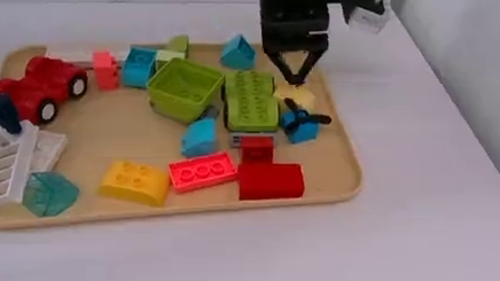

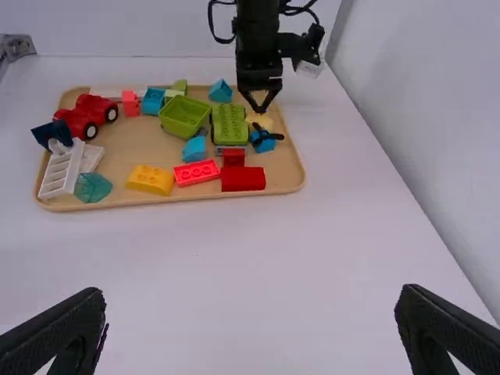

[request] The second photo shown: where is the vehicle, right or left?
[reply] left
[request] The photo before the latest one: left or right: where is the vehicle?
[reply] left
